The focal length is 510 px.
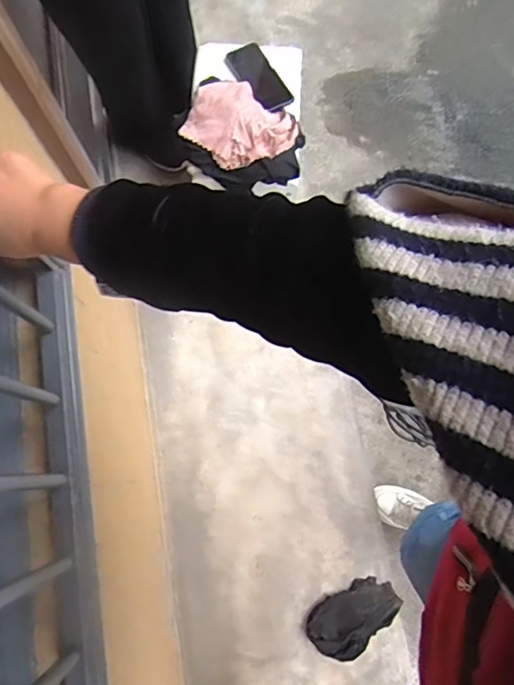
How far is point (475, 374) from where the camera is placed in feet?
0.659

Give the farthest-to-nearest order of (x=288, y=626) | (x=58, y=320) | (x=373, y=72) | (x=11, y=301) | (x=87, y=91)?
(x=373, y=72), (x=87, y=91), (x=288, y=626), (x=58, y=320), (x=11, y=301)

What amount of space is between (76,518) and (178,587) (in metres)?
0.590

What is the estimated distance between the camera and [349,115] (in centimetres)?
170.7

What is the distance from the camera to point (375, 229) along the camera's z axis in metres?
0.268

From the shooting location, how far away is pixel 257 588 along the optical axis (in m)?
1.190

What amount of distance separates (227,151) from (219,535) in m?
0.843

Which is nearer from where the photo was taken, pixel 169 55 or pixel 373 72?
pixel 169 55

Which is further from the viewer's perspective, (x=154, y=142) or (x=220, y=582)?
(x=154, y=142)

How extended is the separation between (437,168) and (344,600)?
134.2 centimetres

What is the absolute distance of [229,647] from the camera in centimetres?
116.6

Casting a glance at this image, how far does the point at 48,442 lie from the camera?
2.345ft

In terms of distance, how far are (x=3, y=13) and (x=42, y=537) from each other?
26.49 inches

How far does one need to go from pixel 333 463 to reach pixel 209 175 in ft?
2.318

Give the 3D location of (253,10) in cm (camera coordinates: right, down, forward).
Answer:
(-1.1, -104.3, 161.0)

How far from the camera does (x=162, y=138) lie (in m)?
1.375

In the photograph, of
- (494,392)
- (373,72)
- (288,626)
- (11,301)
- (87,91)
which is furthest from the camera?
(373,72)

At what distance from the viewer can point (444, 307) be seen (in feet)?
0.725

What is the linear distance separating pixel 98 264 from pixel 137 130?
104.2cm

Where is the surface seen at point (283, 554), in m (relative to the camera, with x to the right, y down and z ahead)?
(0.063, 0.498, 1.208)

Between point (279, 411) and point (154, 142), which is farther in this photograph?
point (154, 142)

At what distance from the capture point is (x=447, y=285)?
228 mm

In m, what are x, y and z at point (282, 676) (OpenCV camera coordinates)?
(0.057, 0.752, 1.157)
